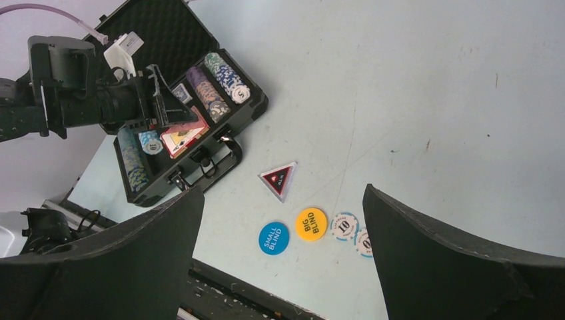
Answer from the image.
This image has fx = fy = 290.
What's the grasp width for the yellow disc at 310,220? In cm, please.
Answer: 4.9
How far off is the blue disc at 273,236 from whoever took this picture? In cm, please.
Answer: 44.6
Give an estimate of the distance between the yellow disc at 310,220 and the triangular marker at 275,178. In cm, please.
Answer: 10.2
